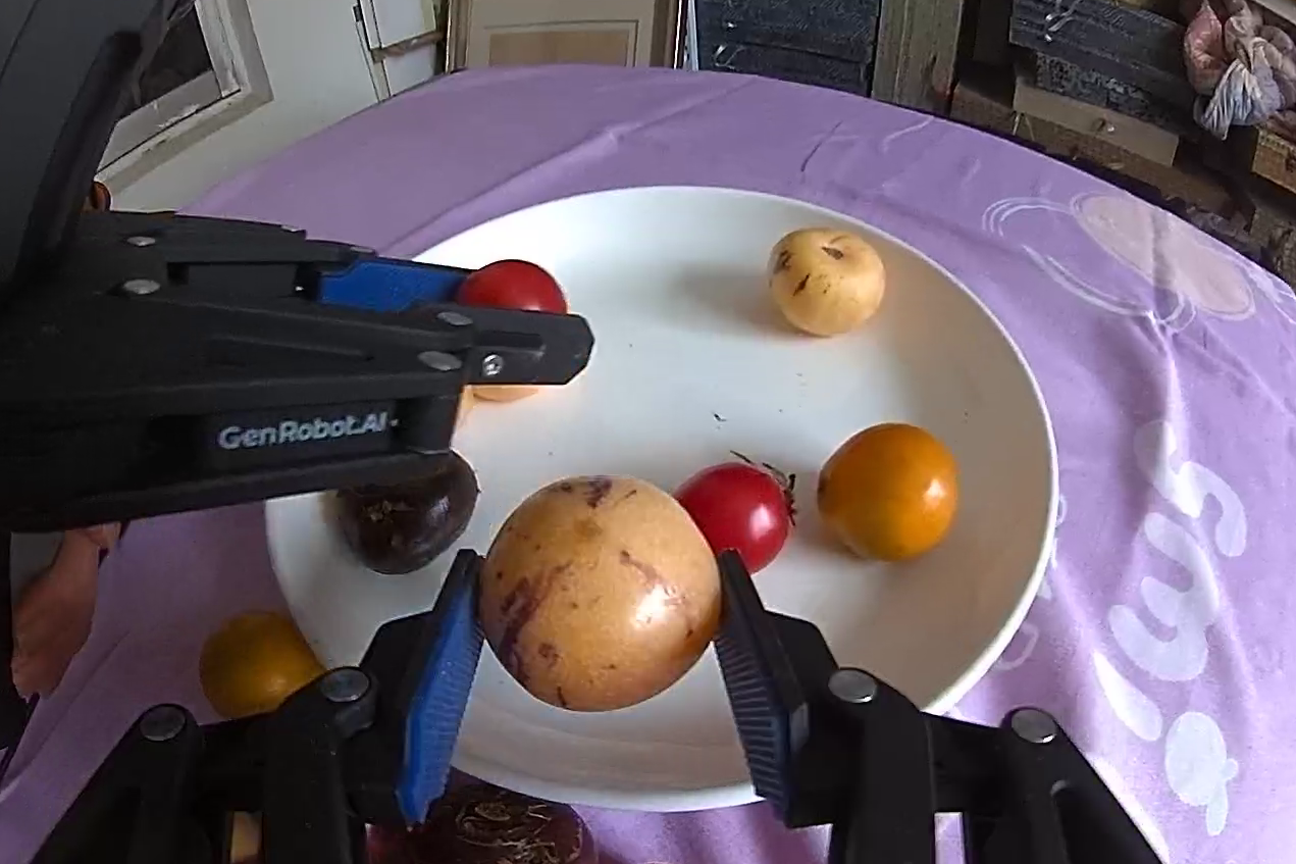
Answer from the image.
To reach the red cherry tomato seen at (742, 506), the dark purple fruit seen at (510, 861) would have to move horizontally in the image, toward the right.
The move from the white plate seen at (696, 372) to the dark purple fruit seen at (510, 861) in camera left/right, up/down and forward/back is 5.4 centimeters to the left, 10.5 centimeters down and 13.1 centimeters back.
the red cherry tomato seen at (742, 506) is the destination; in depth from the camera, the dark purple fruit seen at (510, 861) goes farther
toward the tan speckled passion fruit seen at (601, 598), the camera-relative depth direction for the white plate seen at (696, 372): closer
The vertical direction in the picture that takes the dark purple fruit seen at (510, 861) to the tan speckled passion fruit seen at (601, 598) is up.
In image terms, the vertical direction the dark purple fruit seen at (510, 861) must move to reach the red cherry tomato seen at (742, 506) is up.
